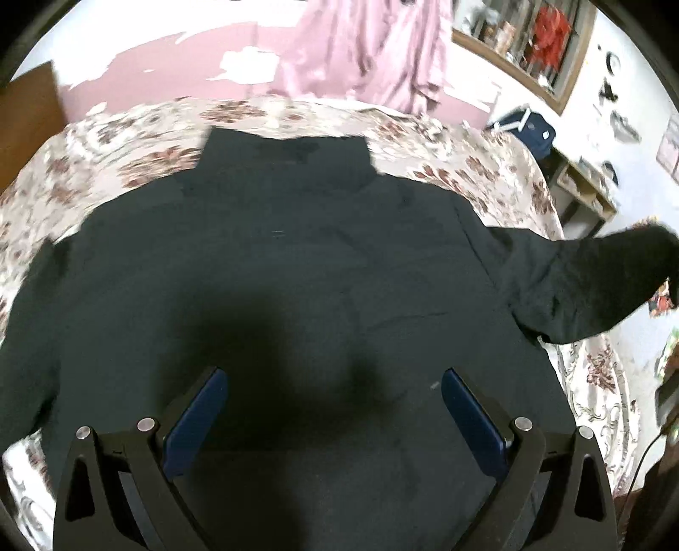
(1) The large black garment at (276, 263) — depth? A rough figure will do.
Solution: 8 in
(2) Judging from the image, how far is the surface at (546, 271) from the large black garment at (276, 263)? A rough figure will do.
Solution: 13 in
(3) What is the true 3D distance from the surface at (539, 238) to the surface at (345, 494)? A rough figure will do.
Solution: 16 in
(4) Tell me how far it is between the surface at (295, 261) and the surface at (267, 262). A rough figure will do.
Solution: 1 in
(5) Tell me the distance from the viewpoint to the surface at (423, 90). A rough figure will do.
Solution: 30 in
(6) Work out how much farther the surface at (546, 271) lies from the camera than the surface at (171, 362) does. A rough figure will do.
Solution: 5 in
